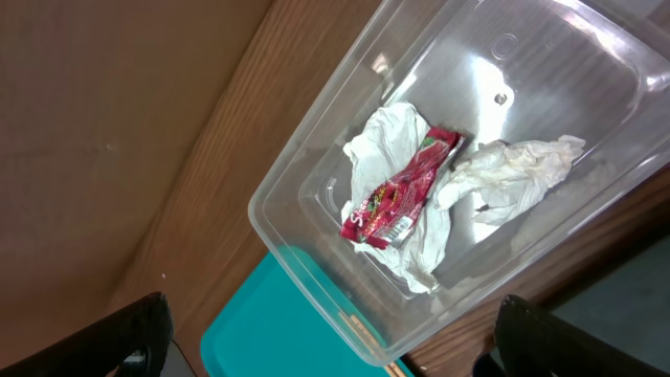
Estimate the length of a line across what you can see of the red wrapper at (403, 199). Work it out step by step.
Real size ≈ 12.9 cm
Edge pixels: (364, 241), (463, 136)
Size in the image = sqrt((463 - 364)^2 + (241 - 136)^2) = 144 px
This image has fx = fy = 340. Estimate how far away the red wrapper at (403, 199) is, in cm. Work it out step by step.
Depth = focal length * real size / size in the image = 340 * 12.9 / 144 = 30.5 cm
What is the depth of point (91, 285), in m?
0.617
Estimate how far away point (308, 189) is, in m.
0.400
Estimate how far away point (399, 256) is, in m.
0.349
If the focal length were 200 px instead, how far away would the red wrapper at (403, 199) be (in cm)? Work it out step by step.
Depth = focal length * real size / size in the image = 200 * 12.9 / 144 = 17.9 cm
